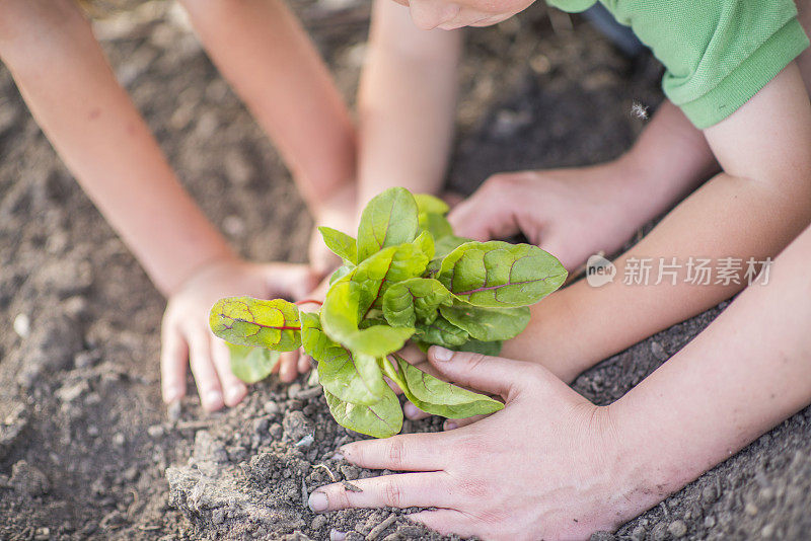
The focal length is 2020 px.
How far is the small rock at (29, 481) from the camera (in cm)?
105.2
